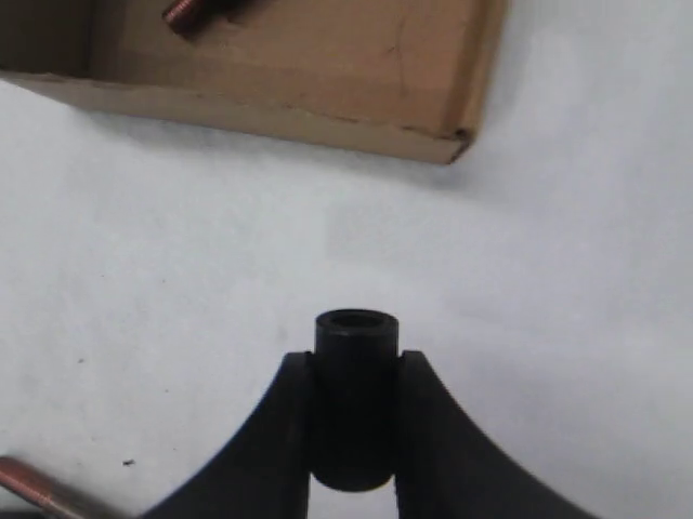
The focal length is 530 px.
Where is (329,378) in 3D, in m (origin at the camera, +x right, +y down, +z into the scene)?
(-0.005, 0.031, 0.115)

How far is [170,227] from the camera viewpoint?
0.202 m

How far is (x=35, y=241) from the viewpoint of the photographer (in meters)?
0.205

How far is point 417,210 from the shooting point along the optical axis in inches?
7.76

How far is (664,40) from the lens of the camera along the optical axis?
0.618ft

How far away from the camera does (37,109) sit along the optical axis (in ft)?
0.662

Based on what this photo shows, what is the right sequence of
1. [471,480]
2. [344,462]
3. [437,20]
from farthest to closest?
1. [437,20]
2. [344,462]
3. [471,480]

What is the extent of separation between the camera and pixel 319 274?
0.658 feet

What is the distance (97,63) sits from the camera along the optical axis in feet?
0.645

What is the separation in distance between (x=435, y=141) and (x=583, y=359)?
0.107m

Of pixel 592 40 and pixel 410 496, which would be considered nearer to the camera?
pixel 410 496

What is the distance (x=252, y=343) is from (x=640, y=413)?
0.147 metres

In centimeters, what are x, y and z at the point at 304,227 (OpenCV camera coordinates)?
(-1.8, -0.3, 20.0)

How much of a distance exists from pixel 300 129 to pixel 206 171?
4.8 centimetres

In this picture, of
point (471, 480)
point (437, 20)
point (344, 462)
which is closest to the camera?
point (471, 480)

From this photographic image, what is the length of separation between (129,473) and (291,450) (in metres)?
0.155

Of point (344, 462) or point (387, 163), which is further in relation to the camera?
point (387, 163)

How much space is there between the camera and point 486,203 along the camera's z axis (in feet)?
0.642

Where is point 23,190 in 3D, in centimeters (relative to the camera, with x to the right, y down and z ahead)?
(-12.6, -1.7, 20.4)

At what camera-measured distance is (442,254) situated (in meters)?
0.198

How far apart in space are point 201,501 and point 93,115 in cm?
17.2

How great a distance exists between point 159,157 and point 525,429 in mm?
172
